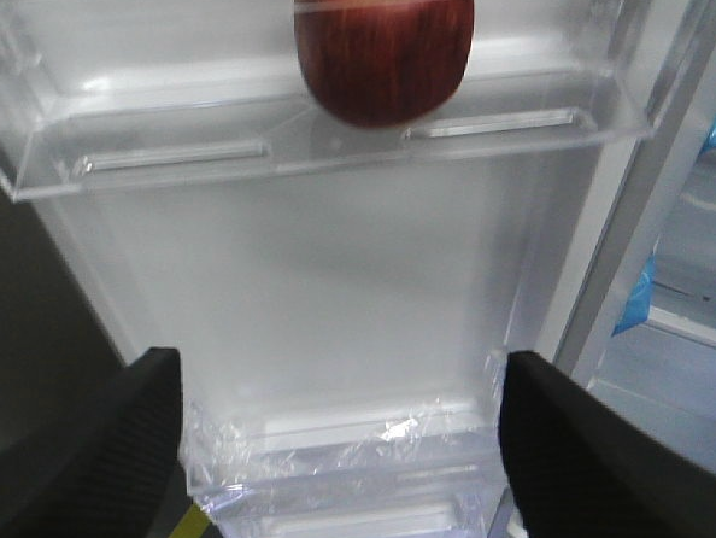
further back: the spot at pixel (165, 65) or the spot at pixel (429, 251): The spot at pixel (429, 251).
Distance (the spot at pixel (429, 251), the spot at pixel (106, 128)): 23.7 centimeters.
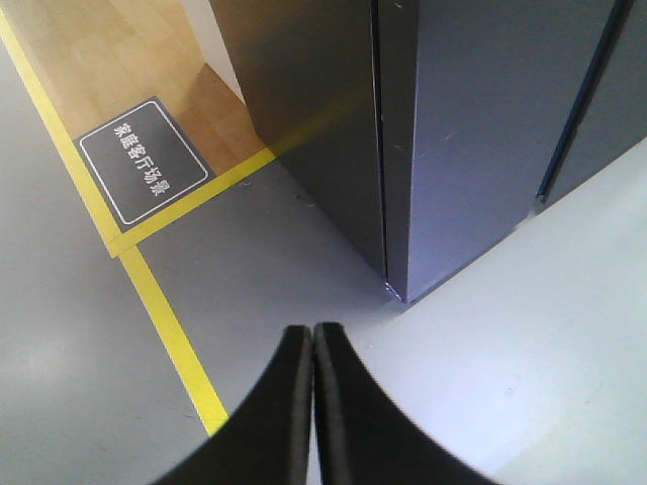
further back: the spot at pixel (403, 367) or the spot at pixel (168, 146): The spot at pixel (168, 146).
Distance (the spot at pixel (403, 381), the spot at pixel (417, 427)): 104.6 centimeters.
